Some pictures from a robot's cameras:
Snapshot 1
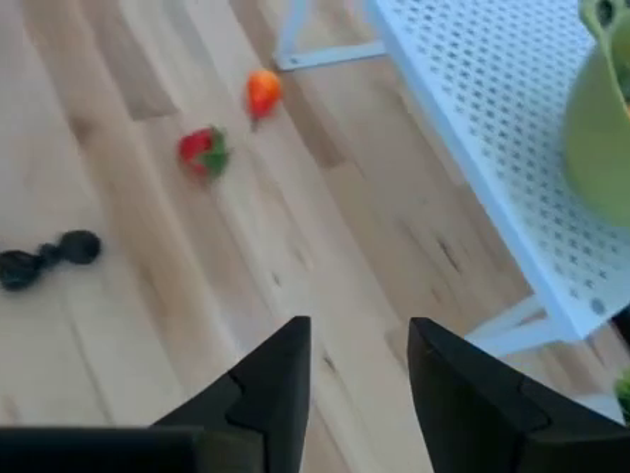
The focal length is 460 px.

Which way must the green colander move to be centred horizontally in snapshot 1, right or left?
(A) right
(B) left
(B) left
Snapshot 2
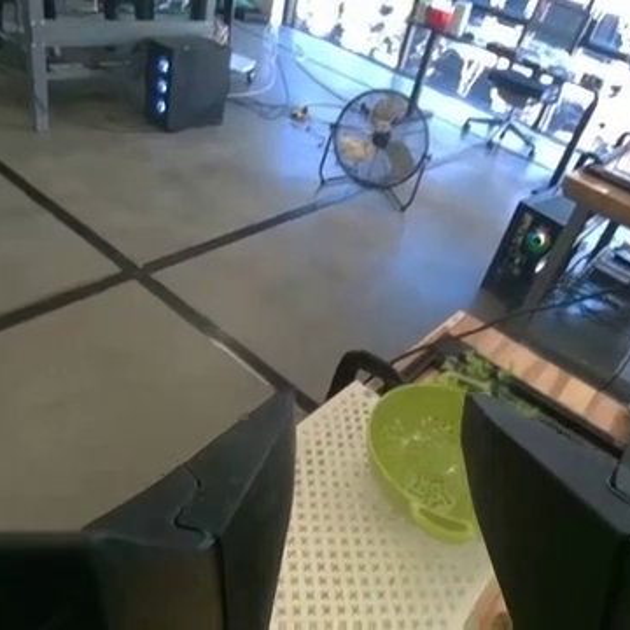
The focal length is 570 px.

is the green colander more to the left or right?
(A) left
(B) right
(B) right
